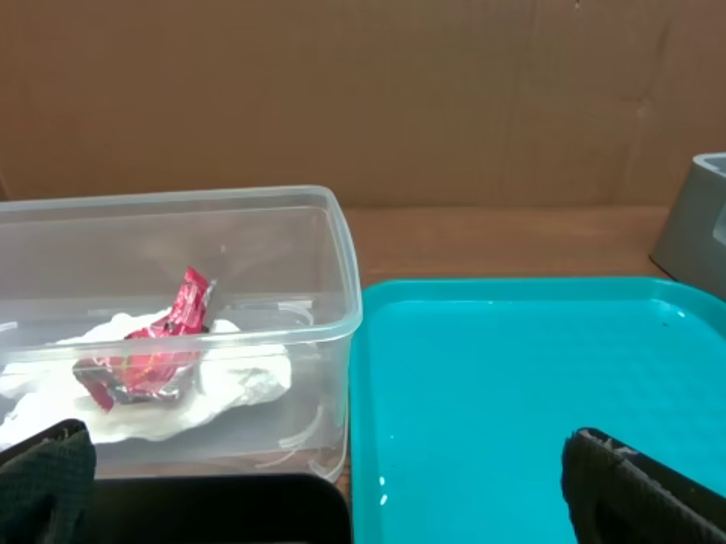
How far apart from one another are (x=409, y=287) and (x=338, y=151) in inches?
9.36

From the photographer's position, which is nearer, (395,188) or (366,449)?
(366,449)

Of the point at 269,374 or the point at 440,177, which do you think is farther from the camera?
the point at 440,177

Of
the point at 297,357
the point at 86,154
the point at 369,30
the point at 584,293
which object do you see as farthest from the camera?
the point at 86,154

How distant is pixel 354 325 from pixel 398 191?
408 mm

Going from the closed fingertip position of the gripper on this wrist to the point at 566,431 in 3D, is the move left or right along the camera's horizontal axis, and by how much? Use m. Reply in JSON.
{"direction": "right", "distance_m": 0.132}

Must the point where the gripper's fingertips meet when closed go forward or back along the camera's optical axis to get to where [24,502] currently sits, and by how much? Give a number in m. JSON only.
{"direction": "back", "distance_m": 0.024}

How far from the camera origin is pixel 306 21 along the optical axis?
0.518 metres

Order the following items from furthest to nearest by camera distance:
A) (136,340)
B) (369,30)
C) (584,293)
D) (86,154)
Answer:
1. (86,154)
2. (369,30)
3. (584,293)
4. (136,340)

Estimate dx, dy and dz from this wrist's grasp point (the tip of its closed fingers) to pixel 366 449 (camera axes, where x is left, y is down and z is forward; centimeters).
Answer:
(-0.9, 7.1, 19.7)

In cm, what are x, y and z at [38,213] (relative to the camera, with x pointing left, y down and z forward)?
(24.8, -4.4, 35.8)

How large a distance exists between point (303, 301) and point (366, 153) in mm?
250

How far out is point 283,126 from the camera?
22.70 inches

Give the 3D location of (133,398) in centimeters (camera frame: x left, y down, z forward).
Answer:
(12.6, 6.9, 26.0)

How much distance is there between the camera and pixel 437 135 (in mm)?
581

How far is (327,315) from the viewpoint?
0.398 meters

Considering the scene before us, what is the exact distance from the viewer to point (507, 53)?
53.5cm

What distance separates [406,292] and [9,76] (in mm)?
534

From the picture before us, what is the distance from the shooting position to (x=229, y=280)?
0.409 meters

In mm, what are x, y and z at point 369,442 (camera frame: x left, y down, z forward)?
(-4, 103, 298)

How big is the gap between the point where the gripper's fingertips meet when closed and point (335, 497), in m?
0.141

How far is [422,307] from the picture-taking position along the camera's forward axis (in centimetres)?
42.4

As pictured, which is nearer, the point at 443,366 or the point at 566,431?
the point at 566,431

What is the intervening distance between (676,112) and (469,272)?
32.1 cm

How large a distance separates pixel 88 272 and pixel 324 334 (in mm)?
265

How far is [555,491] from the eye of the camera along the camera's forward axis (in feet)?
0.896

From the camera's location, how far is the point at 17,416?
0.273m
